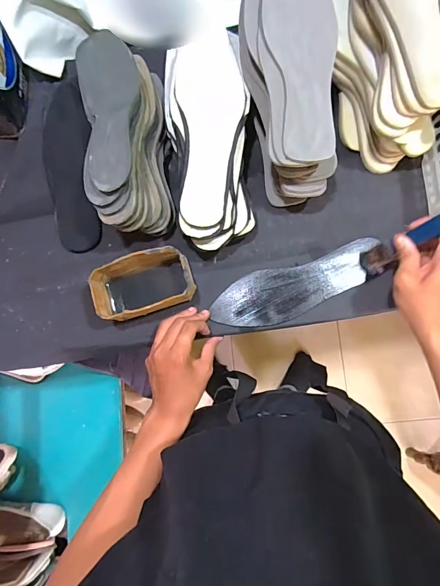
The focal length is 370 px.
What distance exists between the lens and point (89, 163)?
43.2 centimetres

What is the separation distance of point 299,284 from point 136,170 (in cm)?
26.8

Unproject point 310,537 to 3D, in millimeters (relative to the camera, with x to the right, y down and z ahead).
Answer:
(57, 154, 232)

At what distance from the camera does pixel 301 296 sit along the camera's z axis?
526 mm

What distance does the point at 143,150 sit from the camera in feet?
1.591

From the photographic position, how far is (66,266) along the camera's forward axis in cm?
54.7

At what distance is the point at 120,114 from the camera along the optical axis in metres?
0.444

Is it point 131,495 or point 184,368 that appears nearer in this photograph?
point 131,495

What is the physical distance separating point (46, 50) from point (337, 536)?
693mm

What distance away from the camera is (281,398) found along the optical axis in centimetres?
48.9

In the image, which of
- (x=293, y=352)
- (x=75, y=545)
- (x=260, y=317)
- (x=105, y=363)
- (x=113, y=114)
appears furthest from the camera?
(x=293, y=352)

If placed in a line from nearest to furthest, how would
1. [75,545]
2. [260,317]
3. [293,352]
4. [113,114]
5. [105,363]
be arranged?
[75,545], [113,114], [260,317], [105,363], [293,352]

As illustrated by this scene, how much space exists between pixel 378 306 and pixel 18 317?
0.520 meters

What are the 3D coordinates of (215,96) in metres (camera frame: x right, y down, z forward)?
(-0.007, -0.260, 0.488)

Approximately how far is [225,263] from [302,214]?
132 millimetres

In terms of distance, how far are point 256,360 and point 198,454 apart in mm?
1008

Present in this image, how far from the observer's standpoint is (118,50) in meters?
0.468

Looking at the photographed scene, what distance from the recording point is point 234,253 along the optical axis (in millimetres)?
542

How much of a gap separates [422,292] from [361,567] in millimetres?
291

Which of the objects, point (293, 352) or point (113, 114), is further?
point (293, 352)

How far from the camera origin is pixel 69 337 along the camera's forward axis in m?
0.545

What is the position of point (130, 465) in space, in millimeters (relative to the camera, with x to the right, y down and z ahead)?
(-105, 202, 432)

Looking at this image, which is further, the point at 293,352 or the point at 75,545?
the point at 293,352
